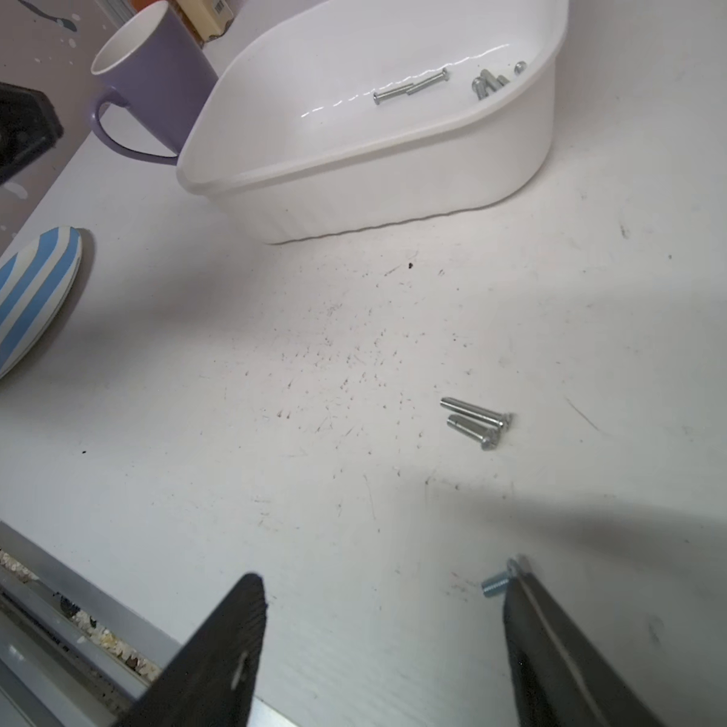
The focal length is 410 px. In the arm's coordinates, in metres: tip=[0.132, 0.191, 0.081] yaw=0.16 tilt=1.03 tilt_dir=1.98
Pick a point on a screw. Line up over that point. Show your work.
Screw: pixel (500, 420)
Going straight down, the gripper lands at: (461, 600)
Offset right in the picture: about 0.024 m
Offset up in the picture: about 0.065 m
Picture right, in the arm's axes = (cos(yaw), sin(yaw)) = (cos(0.16), sin(0.16)) = (0.987, 0.159)
Picture up, in the arm's axes = (-sin(yaw), cos(yaw)) = (-0.159, 0.987)
Move = offset right * picture right + offset up * picture up = 0.024 * (0.987, 0.159) + 0.065 * (-0.159, 0.987) = (0.013, 0.068) m
Goal = tip + move = (0.132, 0.191) + (0.013, 0.068) = (0.145, 0.259) m
Distance to move = sqrt(0.013^2 + 0.068^2) = 0.069 m
Lined up before moving (within 0.02 m)? 0.069 >= 0.02, so no
